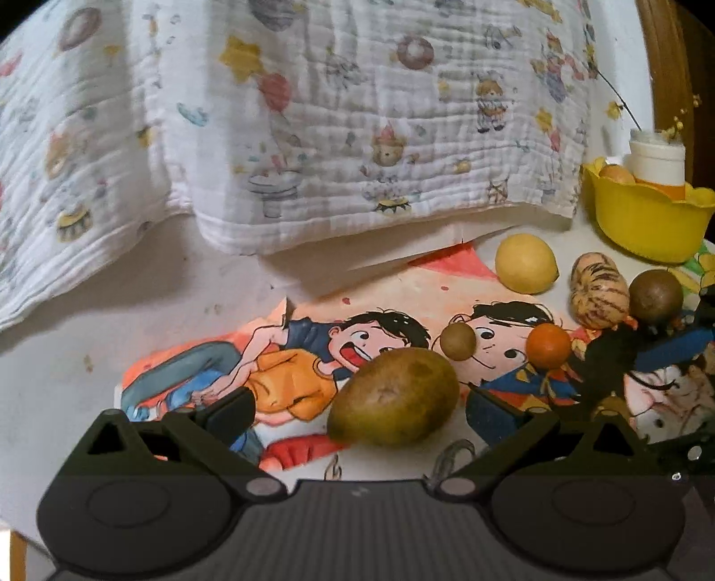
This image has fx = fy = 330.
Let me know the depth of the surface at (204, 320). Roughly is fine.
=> 27 cm
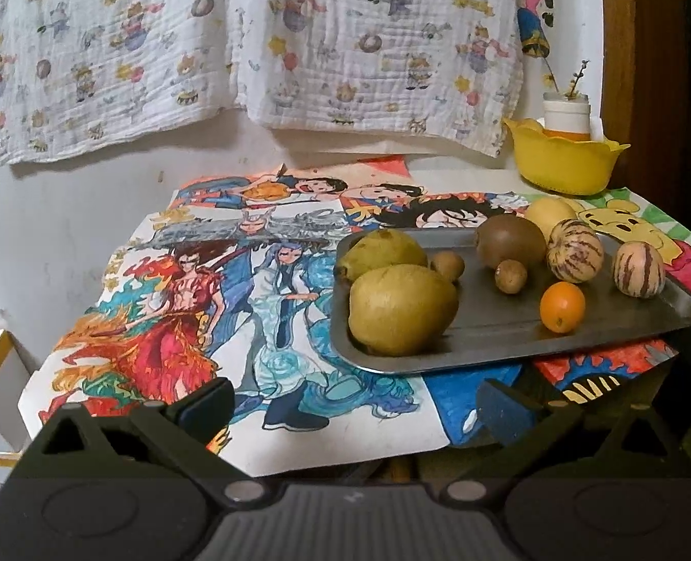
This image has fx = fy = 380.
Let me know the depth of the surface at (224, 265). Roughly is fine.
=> 32 cm
